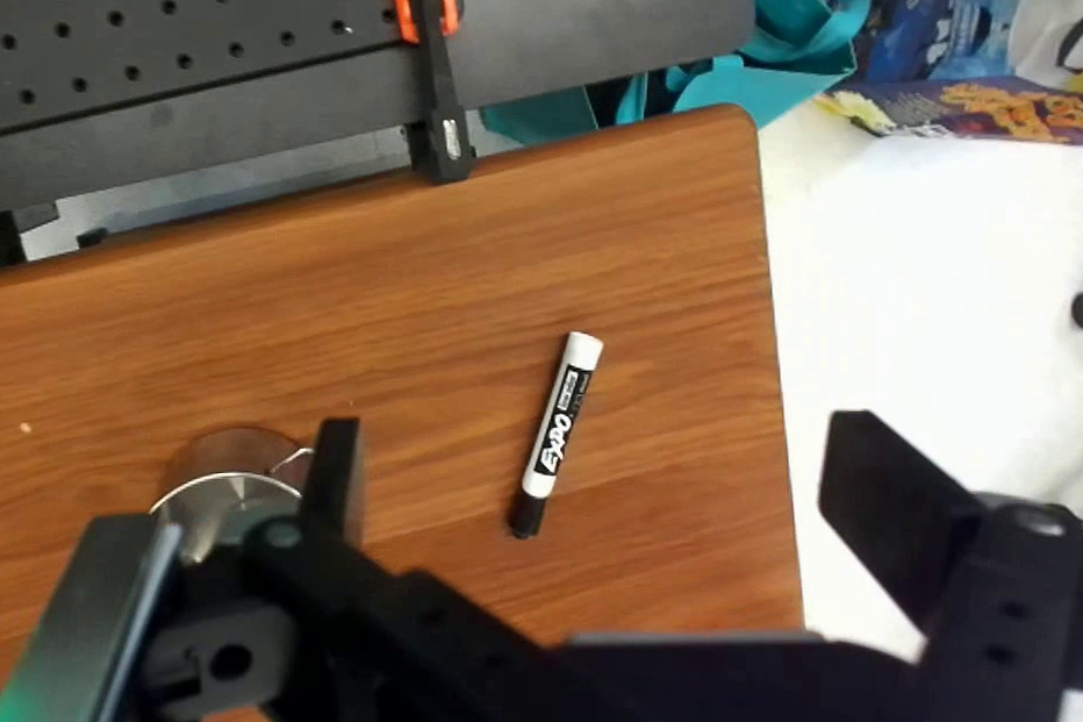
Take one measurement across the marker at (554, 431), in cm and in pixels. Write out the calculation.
Physical size ≈ 12.6 cm
Edge pixels: (520, 538), (587, 334)
Size in pixels = √((587 − 520)² + (538 − 334)²) = 215 px
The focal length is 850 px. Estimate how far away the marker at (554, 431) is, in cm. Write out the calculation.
Distance from the camera = focal length × physical size ÷ size in pixels = 850 × 12.6 ÷ 215 = 49.8 cm
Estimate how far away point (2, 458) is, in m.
0.448
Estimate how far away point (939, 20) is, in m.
0.898
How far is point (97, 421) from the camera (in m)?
0.450
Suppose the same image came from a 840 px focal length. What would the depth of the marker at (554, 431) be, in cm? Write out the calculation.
Distance from the camera = focal length × physical size ÷ size in pixels = 840 × 12.6 ÷ 215 = 49.2 cm
